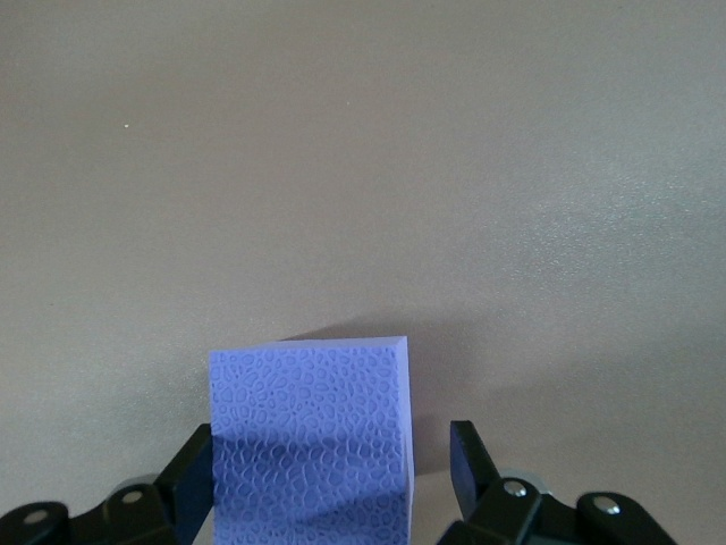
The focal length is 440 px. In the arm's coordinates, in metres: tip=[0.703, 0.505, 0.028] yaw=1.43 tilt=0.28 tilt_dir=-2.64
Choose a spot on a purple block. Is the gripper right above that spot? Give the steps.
Purple block: at (309, 437)
Going straight down, the gripper lands at: (336, 434)
Error right in the picture ≈ 0.000 m
Error up in the picture ≈ 0.008 m
Picture right, in the arm's axes = (cos(yaw), sin(yaw)) = (cos(1.43), sin(1.43)) = (0.140, 0.990)
Picture up, in the arm's axes = (-sin(yaw), cos(yaw)) = (-0.990, 0.140)
Move = error right · picture right + error up · picture up = 0.000 · (0.140, 0.990) + 0.008 · (-0.990, 0.140) = (-0.008, 0.001) m
New position = tip + move = (0.703, 0.505) + (-0.008, 0.001) = (0.695, 0.506) m
Distance to move = √((-0.008)² + 0.001²) = 0.008 m
Lined up (within 0.02 m)? 0.008 < 0.02, so yes
